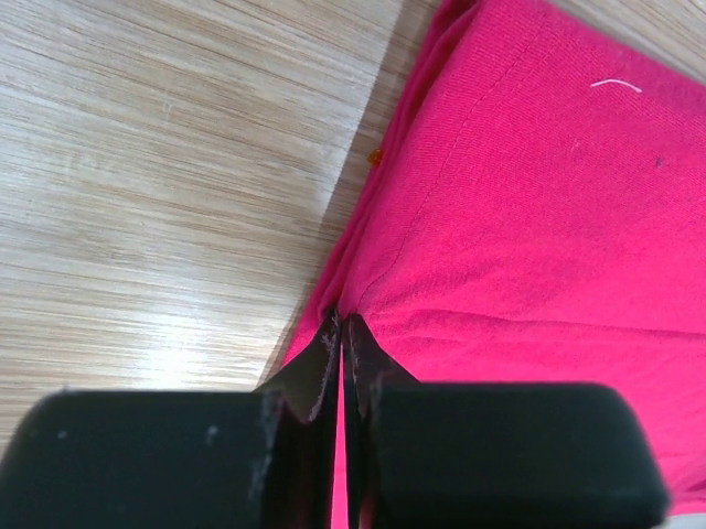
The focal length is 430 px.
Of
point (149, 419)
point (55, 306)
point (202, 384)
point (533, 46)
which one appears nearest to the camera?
point (149, 419)

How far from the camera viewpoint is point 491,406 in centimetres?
3.4

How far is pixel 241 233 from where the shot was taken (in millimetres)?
126

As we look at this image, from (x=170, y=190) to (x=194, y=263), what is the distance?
0.083ft

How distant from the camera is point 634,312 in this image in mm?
196

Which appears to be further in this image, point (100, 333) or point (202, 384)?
point (202, 384)

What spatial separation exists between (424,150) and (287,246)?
0.049 meters

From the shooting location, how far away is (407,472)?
0.031 meters

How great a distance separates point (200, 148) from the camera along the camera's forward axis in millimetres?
108

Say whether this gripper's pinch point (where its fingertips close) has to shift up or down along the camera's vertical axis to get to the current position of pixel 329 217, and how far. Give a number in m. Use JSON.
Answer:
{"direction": "up", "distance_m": 0.033}

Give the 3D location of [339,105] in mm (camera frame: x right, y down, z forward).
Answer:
(-4, -41, 109)

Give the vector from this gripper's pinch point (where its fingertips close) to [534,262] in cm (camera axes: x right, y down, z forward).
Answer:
(6.9, -2.0, 0.9)

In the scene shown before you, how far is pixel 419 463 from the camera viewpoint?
0.101 feet

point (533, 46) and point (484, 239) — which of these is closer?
point (533, 46)

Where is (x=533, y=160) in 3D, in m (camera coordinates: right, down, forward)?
(0.054, -0.032, 0.130)

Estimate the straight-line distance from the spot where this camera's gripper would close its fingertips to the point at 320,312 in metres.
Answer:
0.009

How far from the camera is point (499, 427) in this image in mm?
33

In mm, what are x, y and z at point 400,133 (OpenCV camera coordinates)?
(12, -35, 114)

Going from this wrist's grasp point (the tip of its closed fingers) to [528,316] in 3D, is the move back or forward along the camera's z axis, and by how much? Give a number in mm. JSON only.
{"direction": "forward", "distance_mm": 29}

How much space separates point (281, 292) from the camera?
0.474 ft

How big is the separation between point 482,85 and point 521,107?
0.015m

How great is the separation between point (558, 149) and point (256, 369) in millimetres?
130

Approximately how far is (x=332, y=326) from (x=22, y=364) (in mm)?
102

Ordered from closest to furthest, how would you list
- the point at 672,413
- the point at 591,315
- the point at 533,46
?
1. the point at 533,46
2. the point at 591,315
3. the point at 672,413

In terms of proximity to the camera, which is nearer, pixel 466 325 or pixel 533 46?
pixel 533 46

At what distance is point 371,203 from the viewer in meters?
0.127

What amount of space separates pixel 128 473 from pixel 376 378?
0.063m
